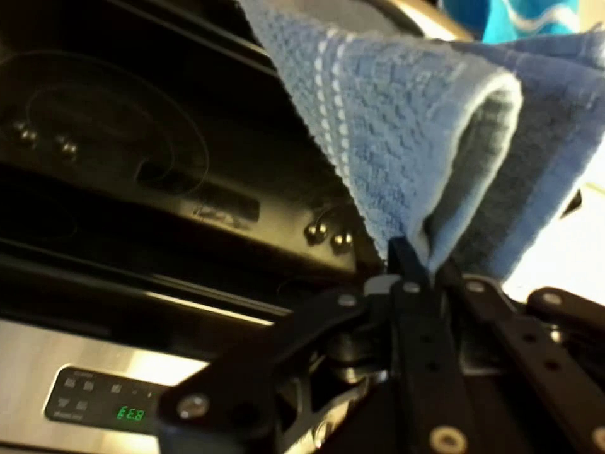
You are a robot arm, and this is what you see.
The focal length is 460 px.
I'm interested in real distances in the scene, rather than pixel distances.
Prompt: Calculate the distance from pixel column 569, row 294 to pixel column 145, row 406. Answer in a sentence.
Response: Taking depth into account, pixel column 569, row 294 and pixel column 145, row 406 are 0.747 m apart.

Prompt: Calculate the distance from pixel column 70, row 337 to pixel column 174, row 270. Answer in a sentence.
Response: Taking depth into account, pixel column 70, row 337 and pixel column 174, row 270 are 0.200 m apart.

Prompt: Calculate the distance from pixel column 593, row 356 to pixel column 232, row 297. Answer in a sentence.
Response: Taking depth into account, pixel column 593, row 356 and pixel column 232, row 297 are 0.806 m apart.

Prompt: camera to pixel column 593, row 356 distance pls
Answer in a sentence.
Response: In this image, the depth of pixel column 593, row 356 is roughly 0.110 m.

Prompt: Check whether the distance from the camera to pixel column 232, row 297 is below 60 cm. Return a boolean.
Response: false

